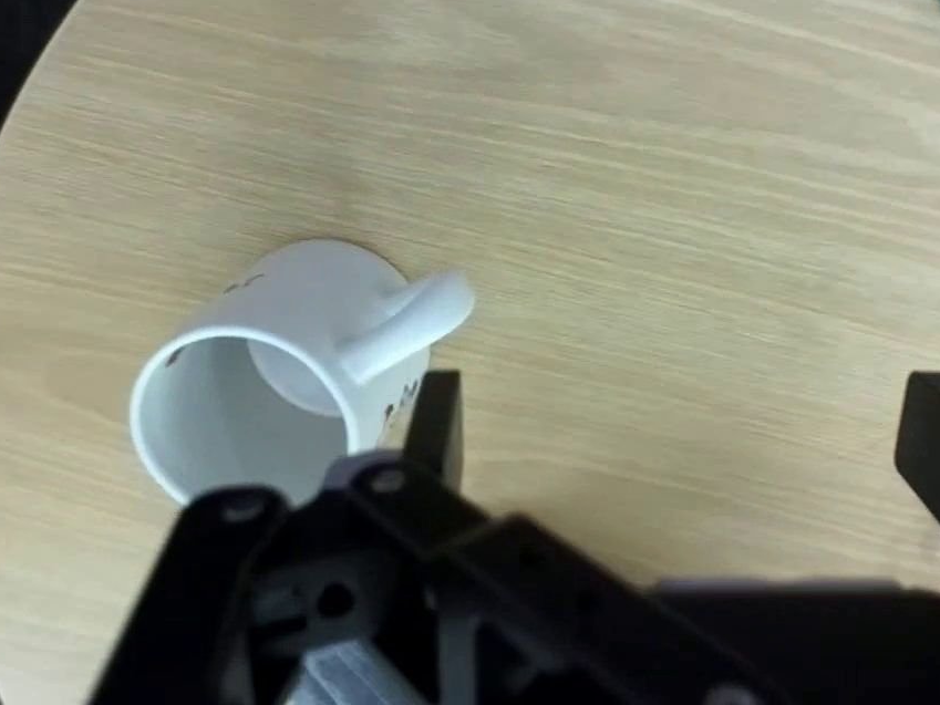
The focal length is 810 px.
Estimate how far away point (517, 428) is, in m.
0.412
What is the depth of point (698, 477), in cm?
41.1
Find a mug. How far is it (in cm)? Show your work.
Location: (316, 289)
Opposite edges: (162, 487), (405, 280)
Apparent size = √((405 − 162)² + (487 − 280)²) = 319 px
Physical size ≈ 13.4 cm
Distance = focal length × physical size / apparent size = 810 × 13.4 / 319 = 34.0 cm
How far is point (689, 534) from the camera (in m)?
0.424
